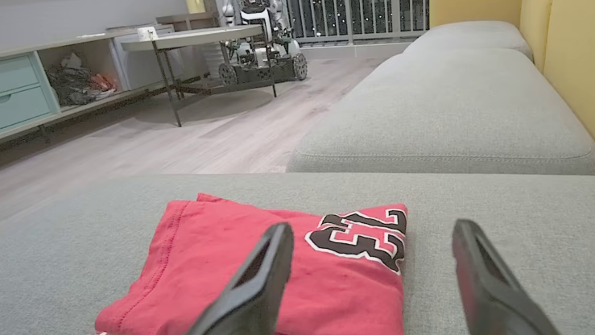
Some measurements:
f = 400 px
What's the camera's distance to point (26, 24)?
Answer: 240.1 centimeters.
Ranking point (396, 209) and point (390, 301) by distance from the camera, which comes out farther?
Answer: Point (396, 209).
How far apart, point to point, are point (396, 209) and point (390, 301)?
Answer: 10.5 centimeters.
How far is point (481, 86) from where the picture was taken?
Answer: 87.9 centimeters.
